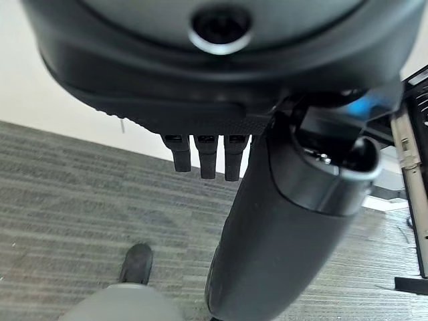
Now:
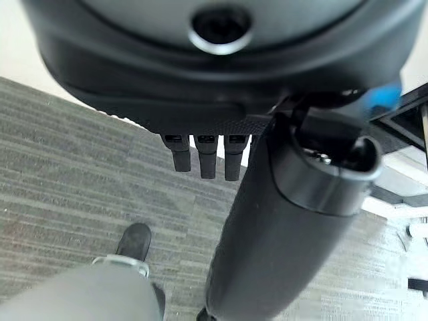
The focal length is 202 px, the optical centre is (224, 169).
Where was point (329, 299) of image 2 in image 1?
[334, 299]
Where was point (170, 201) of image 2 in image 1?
[168, 219]
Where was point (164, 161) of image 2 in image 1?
[159, 181]
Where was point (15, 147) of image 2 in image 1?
[17, 184]
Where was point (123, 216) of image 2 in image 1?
[124, 238]
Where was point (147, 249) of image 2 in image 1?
[150, 269]
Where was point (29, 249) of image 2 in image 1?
[38, 280]
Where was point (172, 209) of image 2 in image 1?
[170, 227]
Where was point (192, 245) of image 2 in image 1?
[193, 259]
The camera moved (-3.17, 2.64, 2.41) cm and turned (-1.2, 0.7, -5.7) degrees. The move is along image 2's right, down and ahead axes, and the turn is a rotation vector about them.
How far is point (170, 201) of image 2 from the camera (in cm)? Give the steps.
In image 1: (168, 219)
Lens distortion: small
Without the rotation = (168, 219) rotated by (1.2, -0.7, 5.7) degrees = (161, 209)
Shift in x = 161 - 170 = -9 px, too small to triangulate
Depth ≈ 56.2 cm
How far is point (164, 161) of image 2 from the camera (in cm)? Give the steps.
In image 1: (159, 181)
Lens distortion: small
Without the rotation = (159, 181) rotated by (1.2, -0.7, 5.7) degrees = (156, 170)
Shift in y = 170 - 161 = 9 px, too small to triangulate
Depth ≈ 57.7 cm
